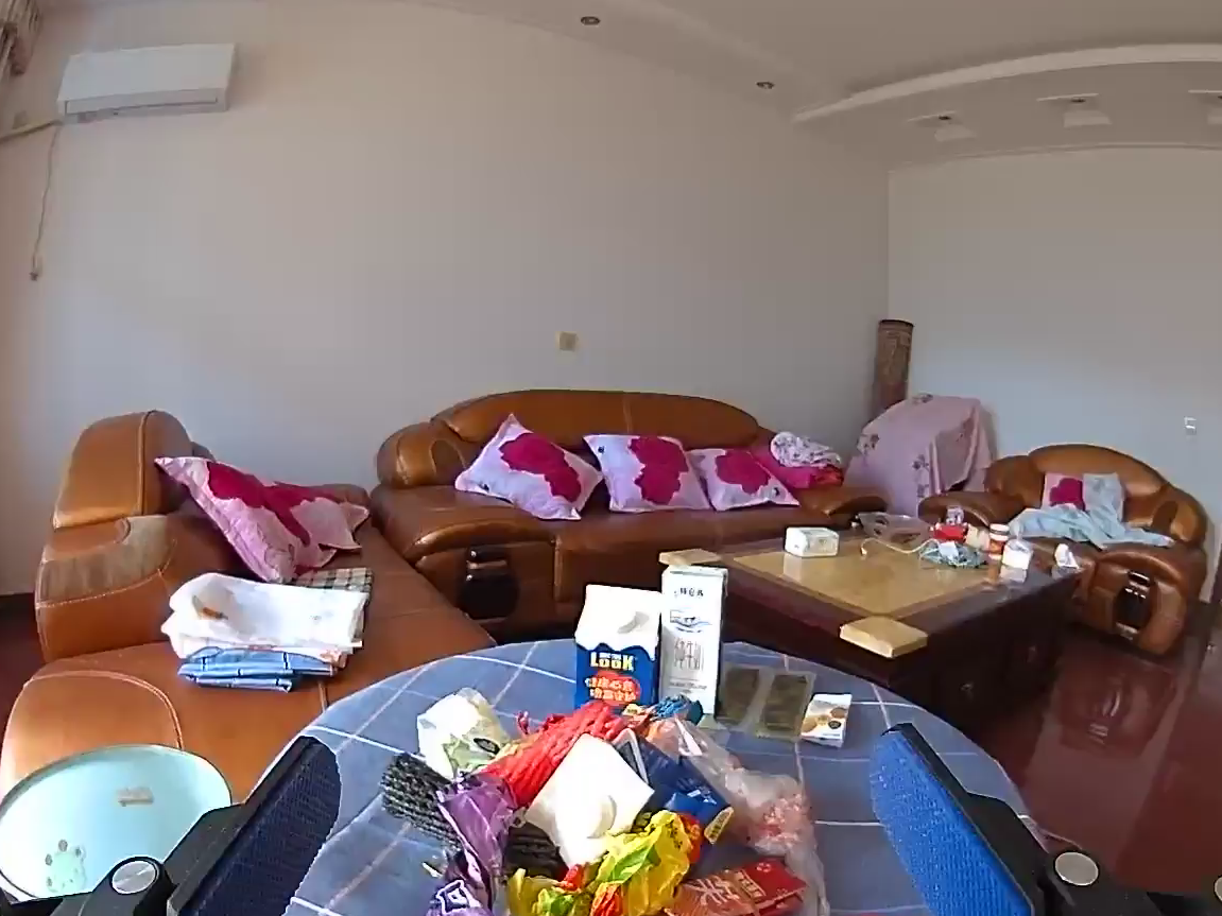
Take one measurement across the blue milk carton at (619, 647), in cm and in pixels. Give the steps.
Physical size ≈ 7.1 cm
Edge pixels: (577, 645), (658, 649)
Size in the image = √((658 - 577)² + (649 - 645)²) = 81 px
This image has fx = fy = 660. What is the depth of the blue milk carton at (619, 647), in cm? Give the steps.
Depth = focal length · physical size / size in the image = 660 · 7.1 / 81 = 57.9 cm
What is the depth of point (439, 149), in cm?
258.3
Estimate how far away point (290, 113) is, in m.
2.185
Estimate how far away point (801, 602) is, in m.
1.456
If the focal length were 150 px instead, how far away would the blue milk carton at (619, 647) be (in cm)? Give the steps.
Depth = focal length · physical size / size in the image = 150 · 7.1 / 81 = 13.1 cm
